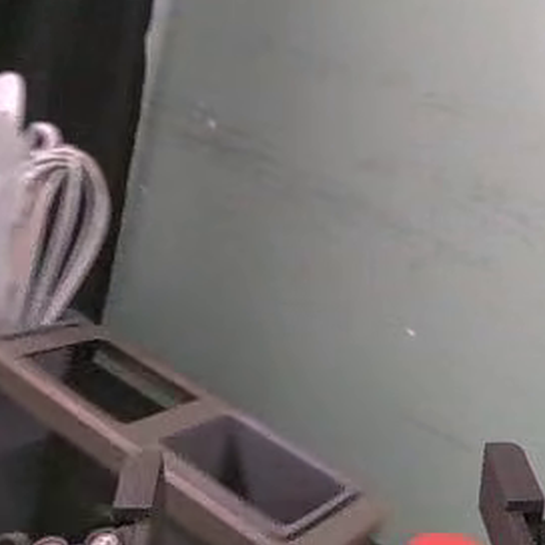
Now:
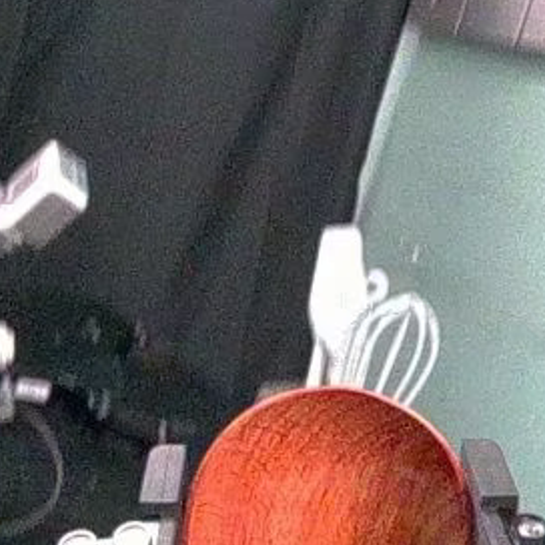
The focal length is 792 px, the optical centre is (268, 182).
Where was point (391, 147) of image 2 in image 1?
[180, 6]
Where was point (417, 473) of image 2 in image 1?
moved
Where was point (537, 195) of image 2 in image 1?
[331, 44]
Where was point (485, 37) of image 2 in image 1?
out of view
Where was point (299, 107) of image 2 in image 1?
out of view
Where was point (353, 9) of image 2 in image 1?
out of view
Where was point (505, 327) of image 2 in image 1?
[307, 190]
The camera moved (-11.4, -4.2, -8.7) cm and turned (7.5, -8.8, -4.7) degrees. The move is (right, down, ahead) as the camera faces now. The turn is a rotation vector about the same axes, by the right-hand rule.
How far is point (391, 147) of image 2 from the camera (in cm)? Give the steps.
Match in image 1: (180, 6)
Lens distortion: small
With the camera's turn undone = (180, 6) rotated by (-7.5, 8.8, 4.7) degrees = (313, 111)
Parallax in x = 313 - 391 = -78 px
Pixels from centre = 313 - 268 = 45 px
Depth = (focal length * move right - pixels from centre * move ahead) / parallax = (792 * (-11.4) - 45 * (-8.7)) / (-78) = (-9028.8 - (-391.5)) / (-78) = -8637.3 / (-78) = 110.7 cm
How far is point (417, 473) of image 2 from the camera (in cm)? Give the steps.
Match in image 1: it moved, so can't triangulate
Depth by eye: about 15.9 cm
